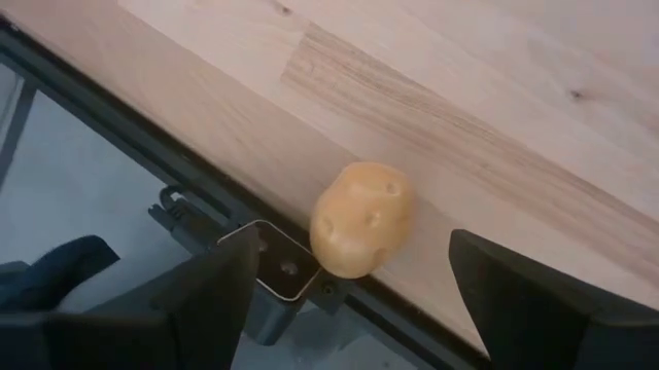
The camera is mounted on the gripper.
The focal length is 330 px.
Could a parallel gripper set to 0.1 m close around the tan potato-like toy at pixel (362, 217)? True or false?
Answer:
True.
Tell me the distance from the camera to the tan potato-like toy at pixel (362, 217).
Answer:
0.146 m.
